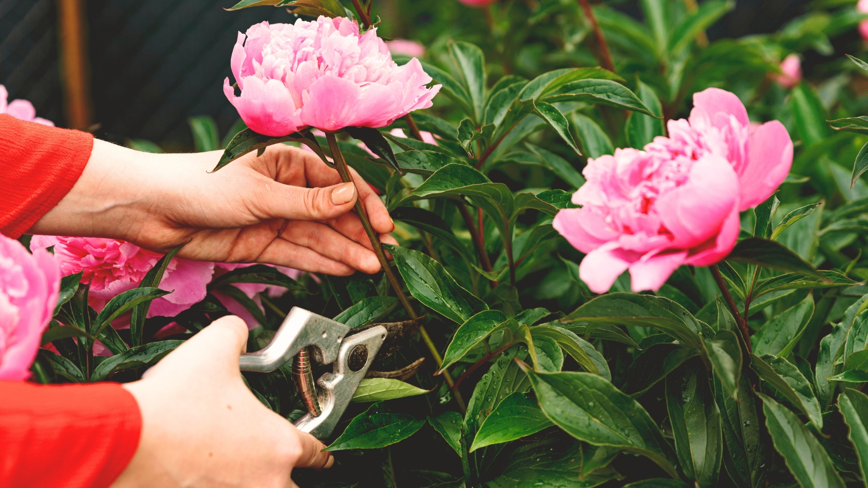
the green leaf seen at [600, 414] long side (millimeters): 89
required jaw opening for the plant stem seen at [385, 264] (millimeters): 5
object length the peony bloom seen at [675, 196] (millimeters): 116
